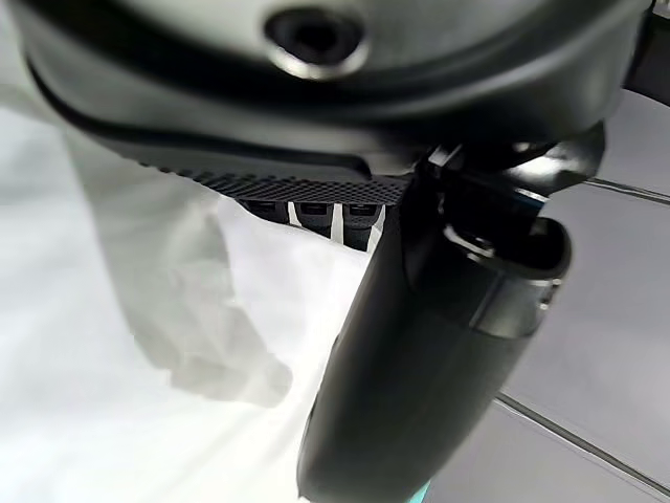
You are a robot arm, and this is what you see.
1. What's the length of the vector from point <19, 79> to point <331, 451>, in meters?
About 0.154 meters apart.
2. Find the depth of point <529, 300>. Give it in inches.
Somewhere near 2.2 inches.
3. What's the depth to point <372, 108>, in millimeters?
It's about 52 millimeters away.
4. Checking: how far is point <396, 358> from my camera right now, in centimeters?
It's 6.2 centimeters away.
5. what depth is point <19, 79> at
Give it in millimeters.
It's about 104 millimeters away.
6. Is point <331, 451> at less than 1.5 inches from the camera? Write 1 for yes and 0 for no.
0
